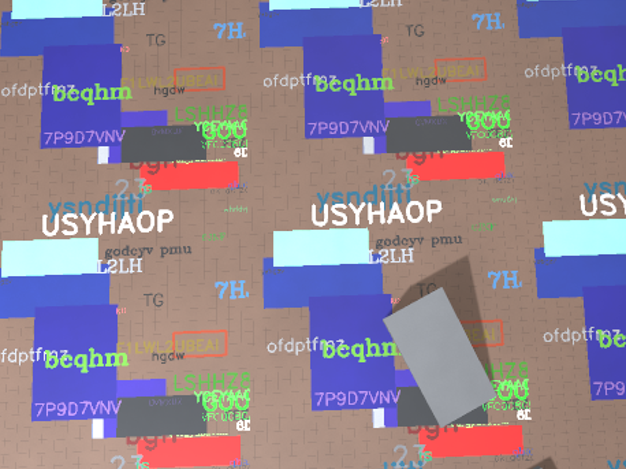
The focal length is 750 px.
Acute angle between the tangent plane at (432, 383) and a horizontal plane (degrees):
20 deg
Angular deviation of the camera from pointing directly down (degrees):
9 deg
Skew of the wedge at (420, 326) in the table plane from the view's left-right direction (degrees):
62 deg
